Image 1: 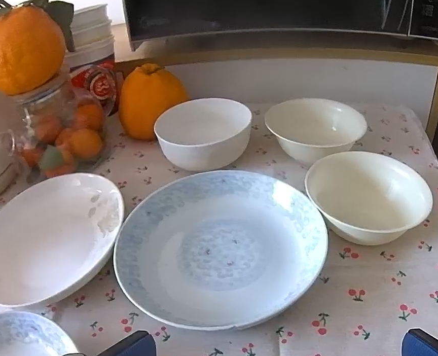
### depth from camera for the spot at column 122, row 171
17.3 inches from the camera.

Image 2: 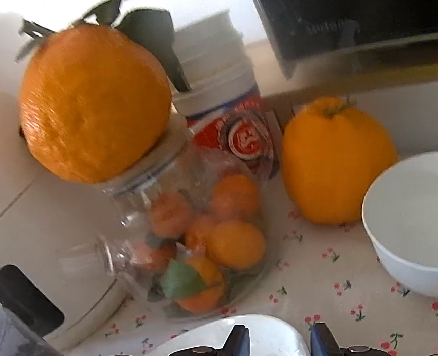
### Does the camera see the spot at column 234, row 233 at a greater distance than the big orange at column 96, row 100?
Yes

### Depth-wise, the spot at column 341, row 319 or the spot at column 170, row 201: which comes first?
It looks like the spot at column 341, row 319 is nearer.

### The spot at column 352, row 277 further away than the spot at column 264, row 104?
No

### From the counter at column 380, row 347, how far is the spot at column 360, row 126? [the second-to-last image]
It comes to 9.9 inches.

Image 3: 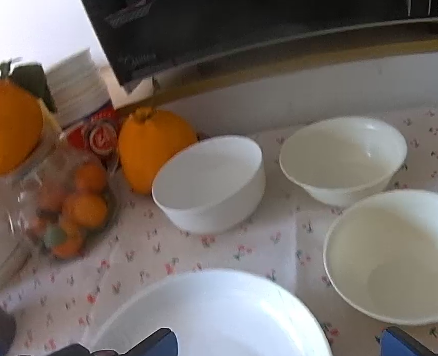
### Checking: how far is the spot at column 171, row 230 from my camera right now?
The depth is 15.0 inches.

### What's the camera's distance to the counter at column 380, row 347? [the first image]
I'd estimate 9.1 inches.

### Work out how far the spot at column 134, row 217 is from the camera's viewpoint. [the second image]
Approximately 10.0 inches.

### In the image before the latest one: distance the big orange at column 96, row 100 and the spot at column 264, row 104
Around 7.4 inches, point to point.

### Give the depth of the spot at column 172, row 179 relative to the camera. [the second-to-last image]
Looks like 9.8 inches.

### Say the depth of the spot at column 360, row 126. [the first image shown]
15.8 inches, roughly.

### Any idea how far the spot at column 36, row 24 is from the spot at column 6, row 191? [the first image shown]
Roughly 8.9 inches.

